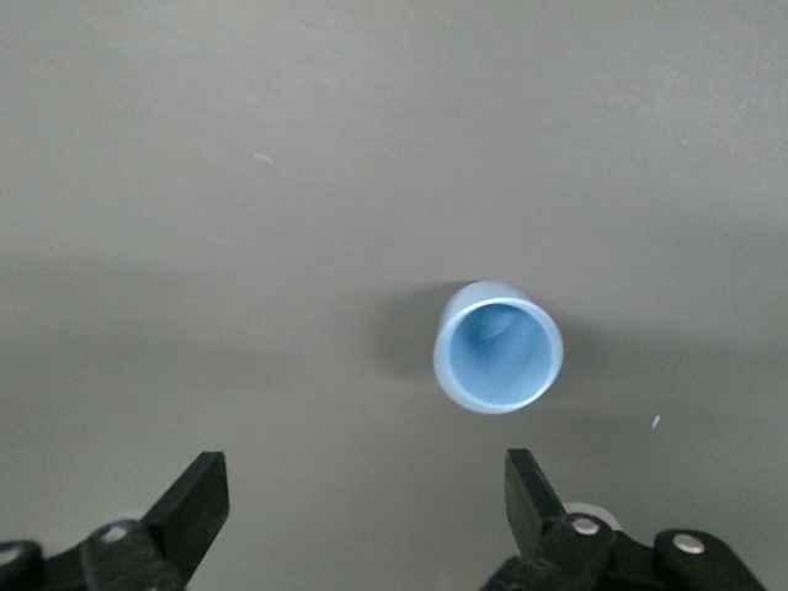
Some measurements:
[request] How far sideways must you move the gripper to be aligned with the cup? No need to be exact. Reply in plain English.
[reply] To line the gripper up with the cup, it needs to move 0.09 m to the right.
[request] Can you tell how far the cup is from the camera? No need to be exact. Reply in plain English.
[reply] Seen from the camera, the cup lies at a depth of 0.39 m.
